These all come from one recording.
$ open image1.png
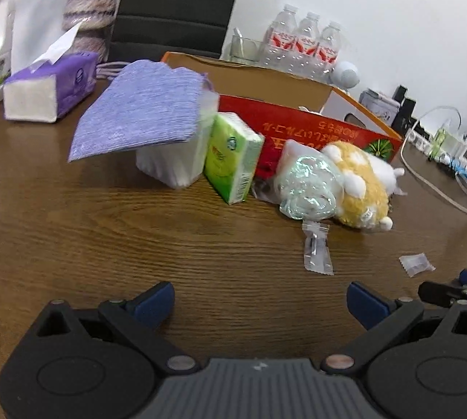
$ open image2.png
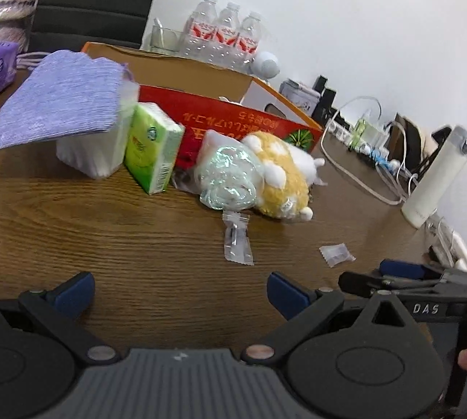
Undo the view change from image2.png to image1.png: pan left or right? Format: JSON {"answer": "right"}
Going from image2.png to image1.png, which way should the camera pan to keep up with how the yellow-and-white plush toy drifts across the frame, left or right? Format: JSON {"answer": "right"}
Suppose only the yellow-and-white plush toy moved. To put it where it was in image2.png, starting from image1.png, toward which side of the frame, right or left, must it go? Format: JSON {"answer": "left"}
